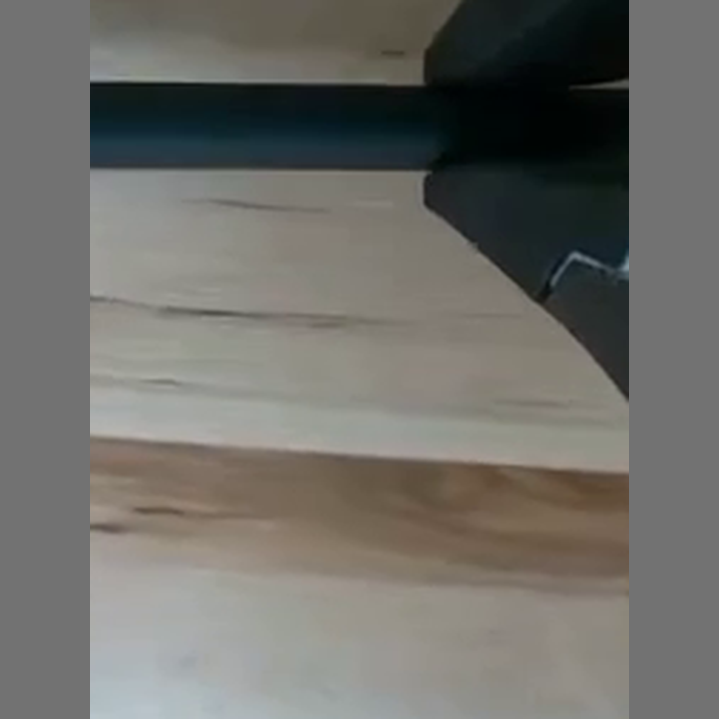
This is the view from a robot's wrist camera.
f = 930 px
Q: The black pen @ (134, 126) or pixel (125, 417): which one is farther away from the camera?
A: pixel (125, 417)
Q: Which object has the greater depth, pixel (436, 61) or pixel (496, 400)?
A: pixel (496, 400)
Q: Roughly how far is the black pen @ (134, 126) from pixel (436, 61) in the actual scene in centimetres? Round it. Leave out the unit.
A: 3
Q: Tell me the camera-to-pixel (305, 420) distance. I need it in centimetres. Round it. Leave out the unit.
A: 13
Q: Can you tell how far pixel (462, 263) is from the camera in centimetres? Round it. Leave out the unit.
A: 12
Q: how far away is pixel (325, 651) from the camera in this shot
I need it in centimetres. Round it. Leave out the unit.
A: 13
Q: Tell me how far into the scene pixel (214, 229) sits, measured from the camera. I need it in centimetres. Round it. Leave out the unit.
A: 12
